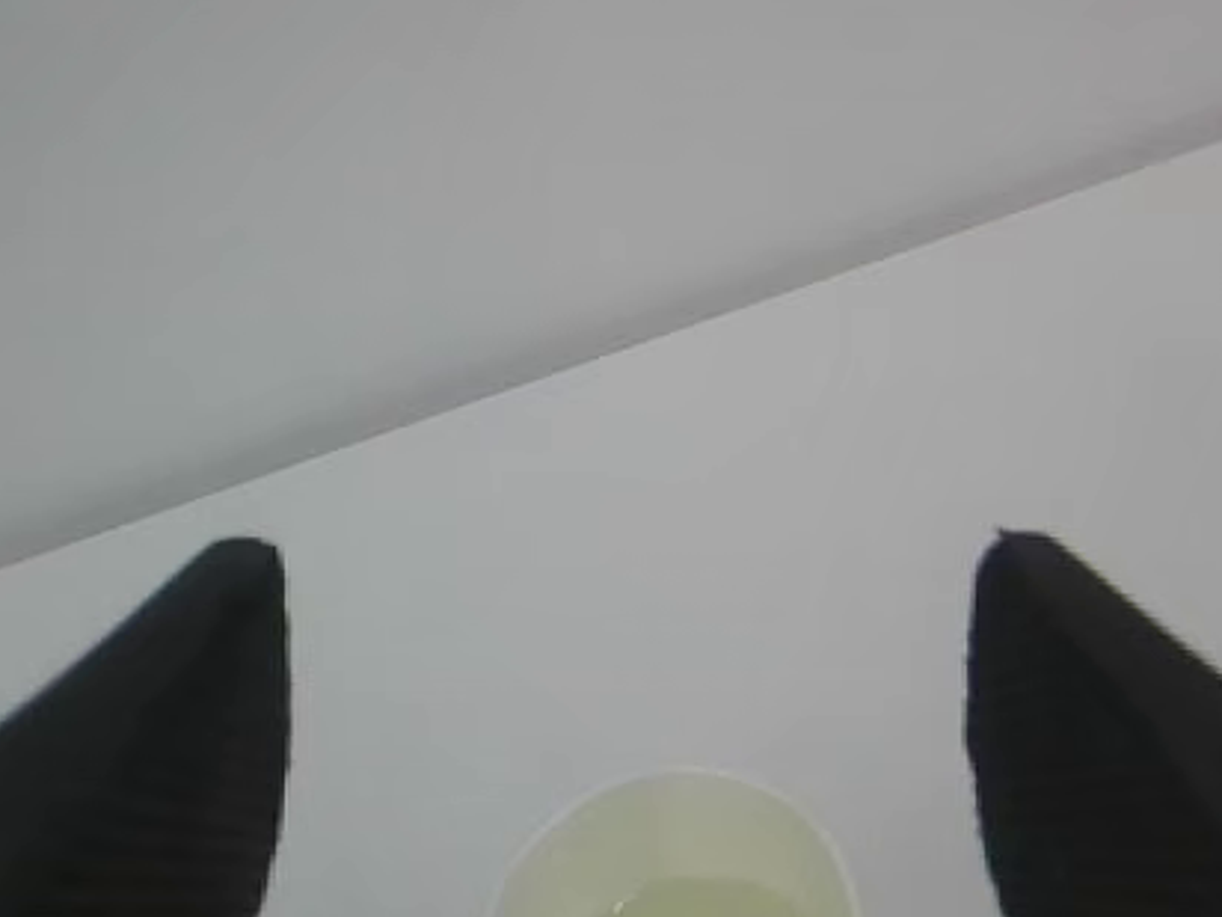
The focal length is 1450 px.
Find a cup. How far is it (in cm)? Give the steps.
Location: (680, 894)
Edges: (499, 896), (852, 896)
Apparent span = 852 − 499 = 353 px
Physical span ≈ 6.8 cm
Distance from the camera = focal length × physical span ÷ apparent span = 1450 × 6.8 ÷ 353 = 27.9 cm
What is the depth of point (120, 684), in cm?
9.3
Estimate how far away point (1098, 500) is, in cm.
46.0
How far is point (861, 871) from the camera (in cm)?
37.0
